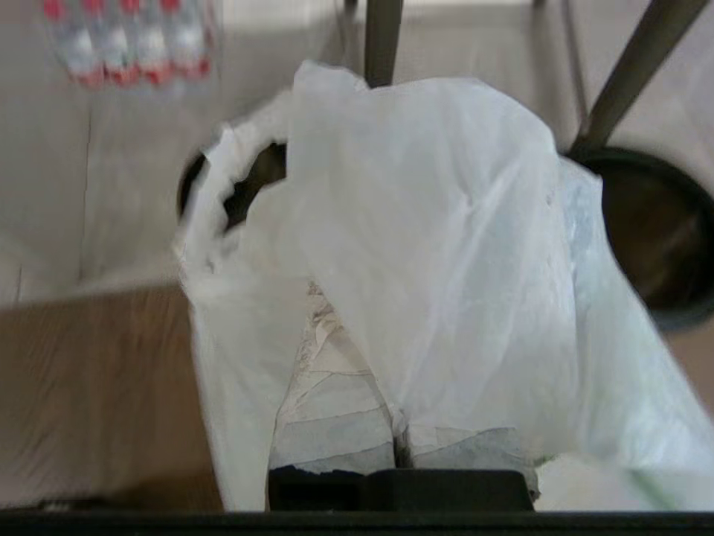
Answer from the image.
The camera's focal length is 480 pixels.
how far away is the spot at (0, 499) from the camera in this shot Around 650 mm
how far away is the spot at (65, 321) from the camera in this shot Around 739 mm
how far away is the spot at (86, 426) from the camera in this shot Around 681 mm
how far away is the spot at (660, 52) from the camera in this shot Around 619 mm
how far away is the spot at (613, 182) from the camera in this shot Around 538 mm
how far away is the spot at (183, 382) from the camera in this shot Around 710 mm
